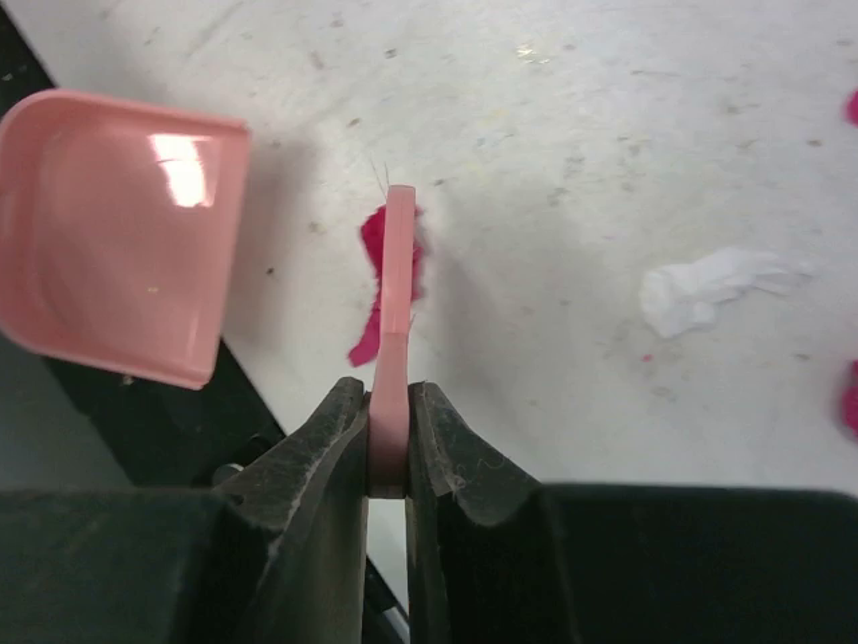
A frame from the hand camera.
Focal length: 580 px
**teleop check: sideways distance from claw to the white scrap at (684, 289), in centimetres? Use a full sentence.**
With respect to the gripper tips, the lateral displacement of the white scrap at (684, 289) is 15 centimetres to the right.

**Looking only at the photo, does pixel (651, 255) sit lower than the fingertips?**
No.

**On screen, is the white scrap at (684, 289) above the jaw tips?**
Yes.

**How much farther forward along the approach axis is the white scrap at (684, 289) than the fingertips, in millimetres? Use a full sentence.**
The along-axis distance from the fingertips to the white scrap at (684, 289) works out to 124 millimetres.

